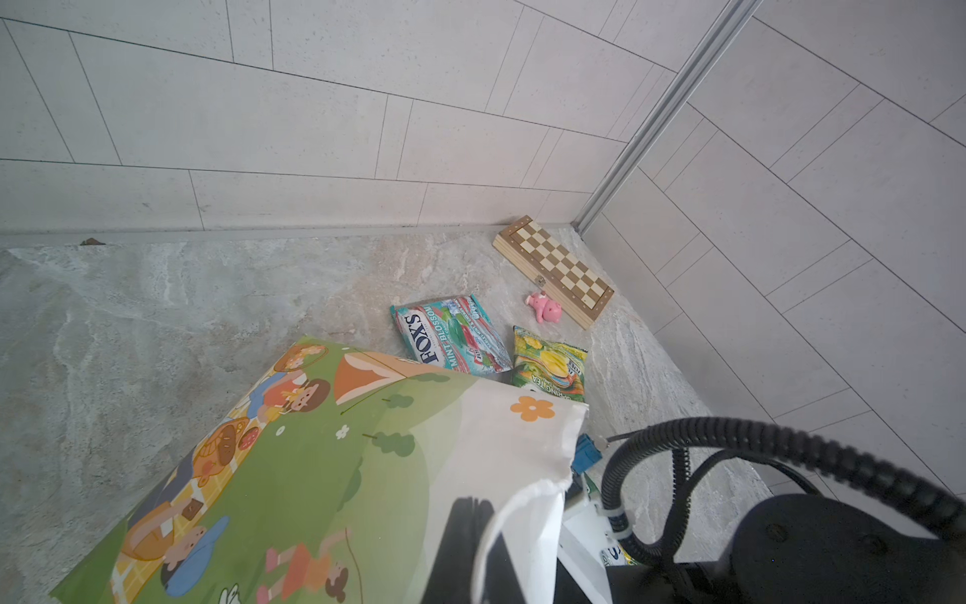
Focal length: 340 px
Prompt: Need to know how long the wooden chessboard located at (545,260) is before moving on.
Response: 24.1 cm end to end.

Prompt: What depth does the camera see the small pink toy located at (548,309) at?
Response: Looks like 61.0 cm.

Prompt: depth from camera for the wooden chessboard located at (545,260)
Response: It's roughly 66.9 cm from the lens.

